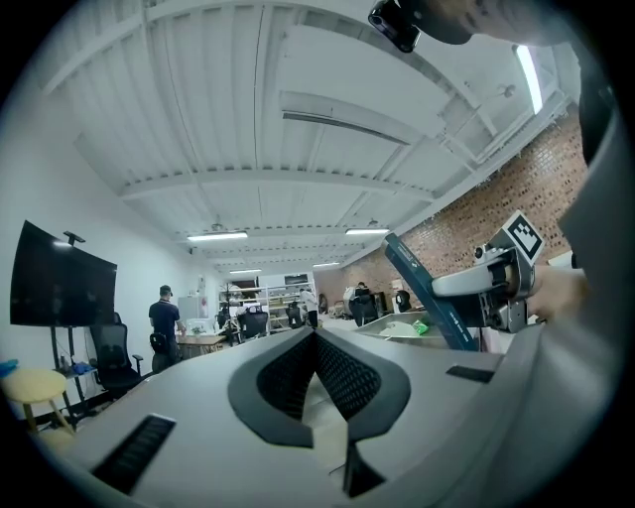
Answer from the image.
Range to pixel column 191, row 177? -> 1.42 meters
Let me know the depth of pixel column 421, row 212. -> 3.62 meters
Give an estimate of the distance between pixel column 191, row 177 and pixel column 222, row 237. -> 1.28 meters
Which sits further from the lens, pixel column 222, row 237 or pixel column 238, row 279? -> pixel column 238, row 279
How far is pixel column 434, row 289 to pixel column 421, row 212? -> 4.57 meters
